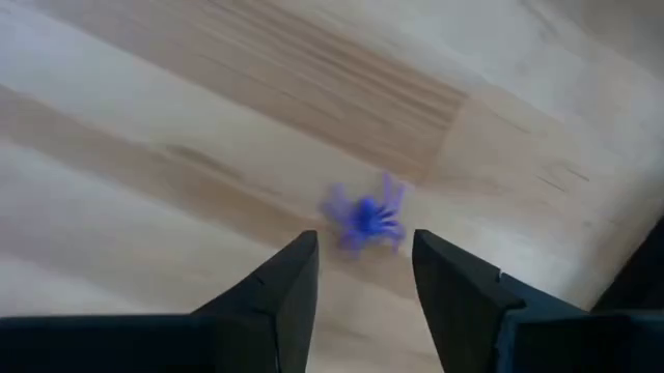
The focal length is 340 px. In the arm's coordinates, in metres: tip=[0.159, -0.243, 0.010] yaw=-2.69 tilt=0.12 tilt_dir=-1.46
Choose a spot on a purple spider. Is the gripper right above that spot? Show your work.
Purple spider: at (365, 217)
Going straight down, the gripper lands at: (363, 222)
Offset right in the picture: about 0.001 m
Offset up in the picture: about 0.002 m
Picture right, in the arm's axes = (cos(yaw), sin(yaw)) = (cos(-2.69), sin(-2.69)) = (-0.900, -0.436)
Picture up, in the arm's axes = (-sin(yaw), cos(yaw)) = (0.436, -0.900)
Move = offset right * picture right + offset up * picture up = 0.001 * (-0.900, -0.436) + 0.002 * (0.436, -0.900) = (0.000, -0.002) m
New position = tip + move = (0.159, -0.243) + (0.000, -0.002) = (0.159, -0.245) m
Length of the move = sqrt(0.000^2 + (-0.002)^2) = 0.002 m
Lined up (within 0.02 m)? 0.002 < 0.02, so yes
